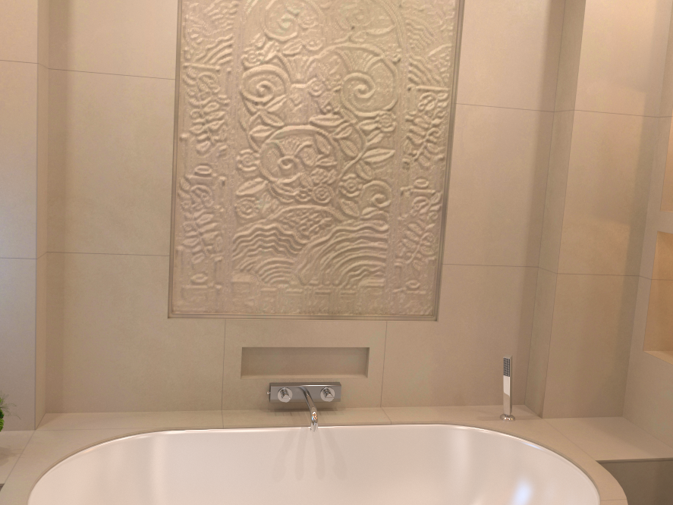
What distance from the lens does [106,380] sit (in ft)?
8.27

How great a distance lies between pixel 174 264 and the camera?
2.53m

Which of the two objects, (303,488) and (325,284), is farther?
(325,284)

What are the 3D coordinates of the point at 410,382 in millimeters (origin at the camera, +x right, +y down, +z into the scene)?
(302, 534, 2767)

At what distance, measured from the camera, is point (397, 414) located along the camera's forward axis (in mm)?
2692

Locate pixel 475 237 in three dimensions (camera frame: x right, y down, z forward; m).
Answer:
(0.56, -0.06, 2.73)

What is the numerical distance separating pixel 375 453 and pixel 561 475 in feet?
2.22

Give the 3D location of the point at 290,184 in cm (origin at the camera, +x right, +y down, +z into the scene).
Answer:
(-17, -26, 257)

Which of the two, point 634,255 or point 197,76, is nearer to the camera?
point 197,76

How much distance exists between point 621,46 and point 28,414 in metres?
2.56

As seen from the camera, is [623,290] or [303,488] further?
[623,290]

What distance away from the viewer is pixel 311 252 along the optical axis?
2.63 m

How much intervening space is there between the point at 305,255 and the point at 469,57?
1.01 m

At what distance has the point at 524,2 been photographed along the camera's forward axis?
2.62 metres

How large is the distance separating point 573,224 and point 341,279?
941mm

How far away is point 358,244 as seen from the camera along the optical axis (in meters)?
2.66

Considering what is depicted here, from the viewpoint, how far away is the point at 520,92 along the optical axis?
267cm

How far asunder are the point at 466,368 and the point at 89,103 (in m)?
1.78

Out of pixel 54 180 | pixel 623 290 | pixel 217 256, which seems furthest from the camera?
pixel 623 290

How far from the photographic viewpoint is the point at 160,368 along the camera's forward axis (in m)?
2.55

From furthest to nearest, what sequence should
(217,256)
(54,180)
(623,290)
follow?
(623,290) > (217,256) > (54,180)

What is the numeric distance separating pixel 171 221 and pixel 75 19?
769 mm

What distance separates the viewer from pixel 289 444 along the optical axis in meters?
2.52
